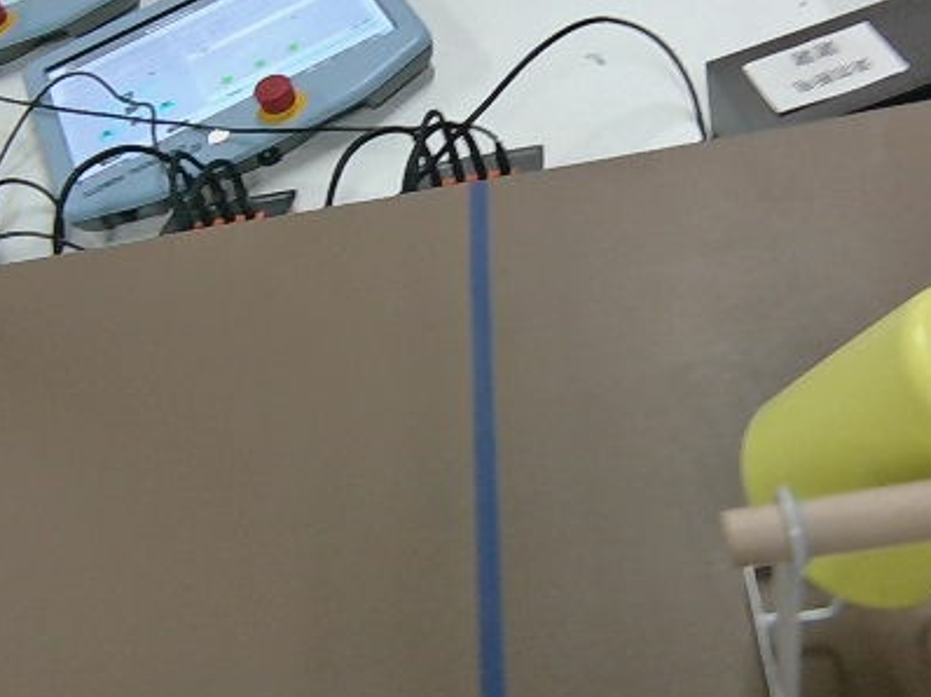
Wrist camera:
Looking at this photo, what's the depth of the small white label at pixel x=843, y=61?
Approximately 633 mm.

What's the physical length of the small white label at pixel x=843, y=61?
Approximately 81 mm.

